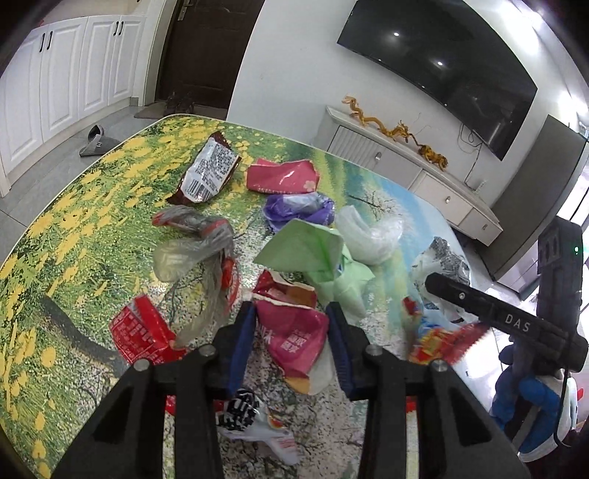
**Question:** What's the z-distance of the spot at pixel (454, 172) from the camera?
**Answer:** 1.381 metres

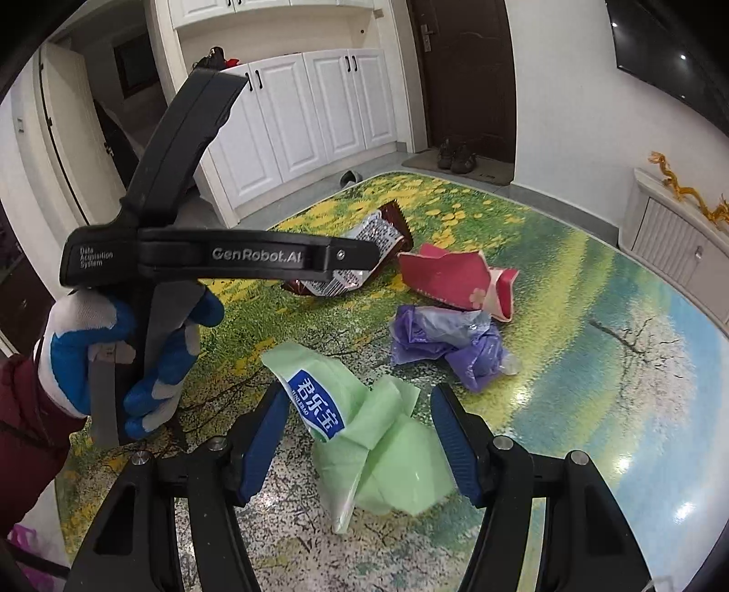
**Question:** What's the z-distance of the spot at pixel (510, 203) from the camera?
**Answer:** 0.269 metres

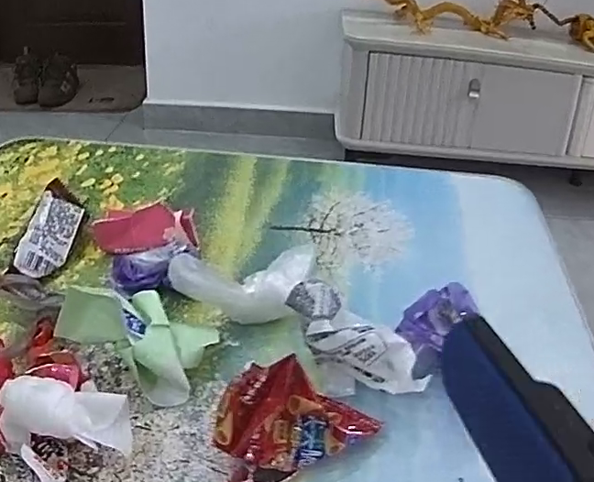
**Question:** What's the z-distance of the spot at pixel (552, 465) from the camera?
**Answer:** 0.075 metres

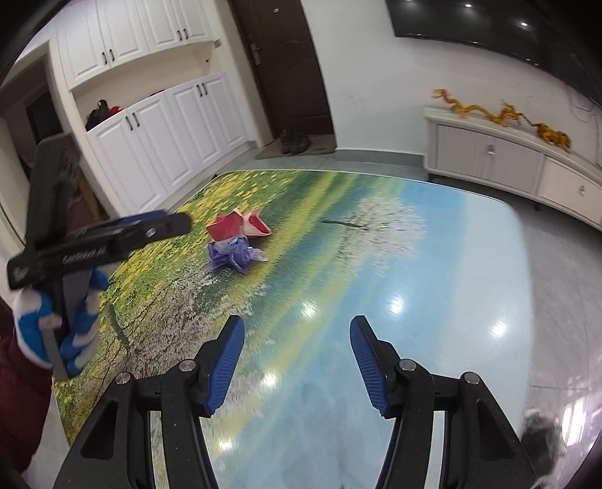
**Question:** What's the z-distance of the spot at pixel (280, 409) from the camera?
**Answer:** 0.142 metres

